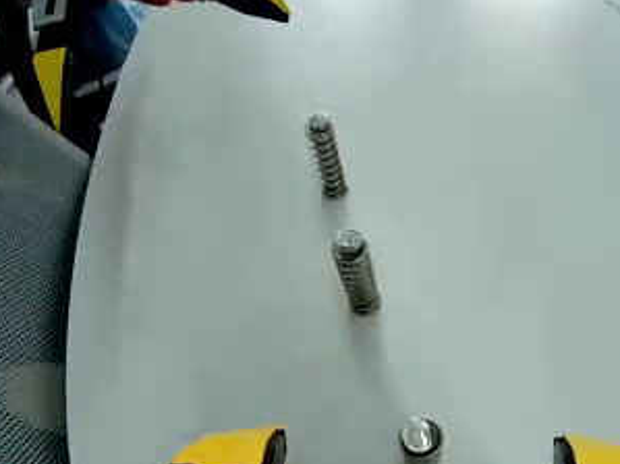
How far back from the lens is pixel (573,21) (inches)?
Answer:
13.9 in.
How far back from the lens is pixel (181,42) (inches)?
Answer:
18.1 in.
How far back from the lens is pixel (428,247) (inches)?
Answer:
9.4 in.
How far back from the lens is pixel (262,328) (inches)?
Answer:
9.1 in.
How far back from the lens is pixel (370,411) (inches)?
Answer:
7.6 in.
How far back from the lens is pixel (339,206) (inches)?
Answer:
10.6 in.
